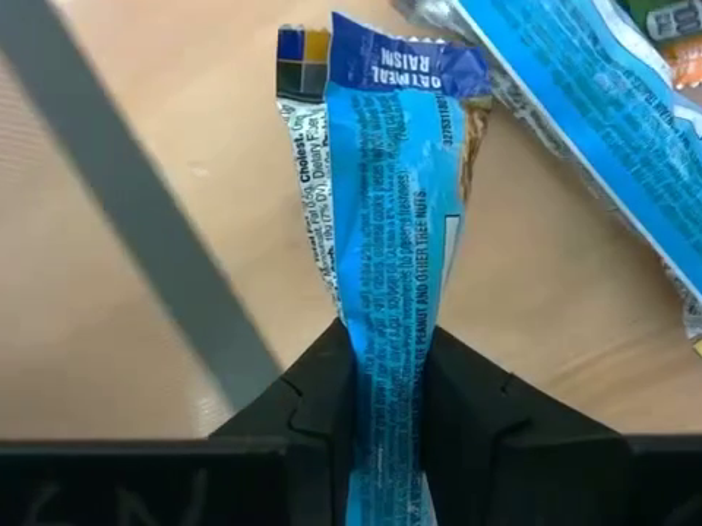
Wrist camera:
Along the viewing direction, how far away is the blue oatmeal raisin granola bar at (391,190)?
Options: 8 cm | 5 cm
8 cm
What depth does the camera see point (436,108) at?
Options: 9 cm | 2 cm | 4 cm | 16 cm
9 cm
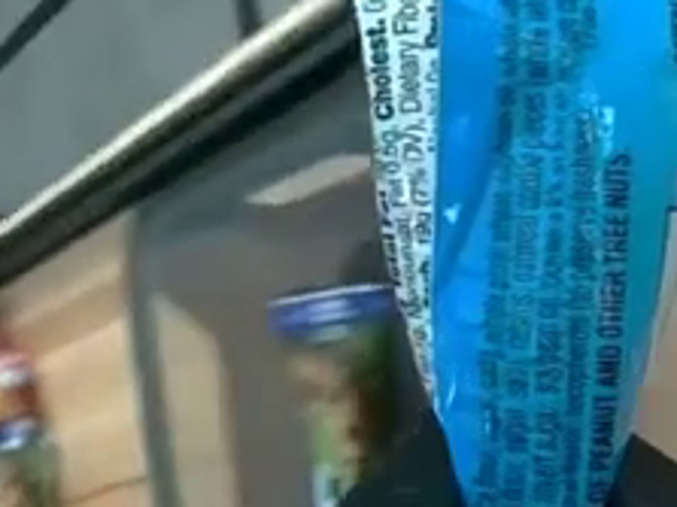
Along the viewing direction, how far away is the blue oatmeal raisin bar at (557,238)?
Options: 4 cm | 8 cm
8 cm
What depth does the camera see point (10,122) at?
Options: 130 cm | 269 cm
269 cm
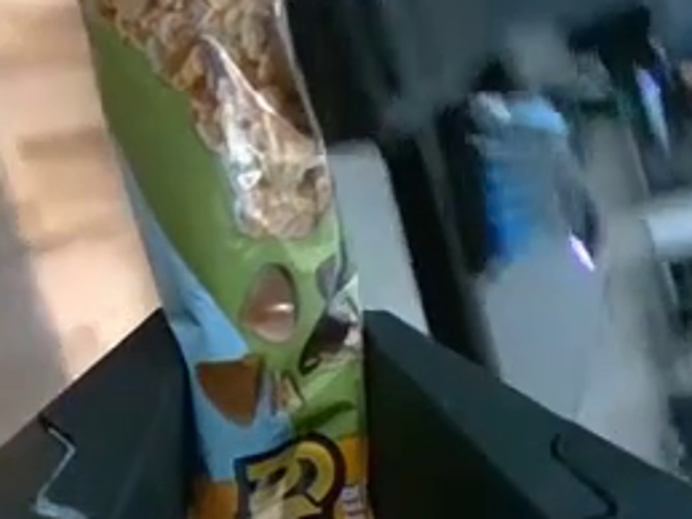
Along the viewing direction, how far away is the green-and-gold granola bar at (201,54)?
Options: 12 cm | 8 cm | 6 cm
8 cm
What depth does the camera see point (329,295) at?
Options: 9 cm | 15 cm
9 cm
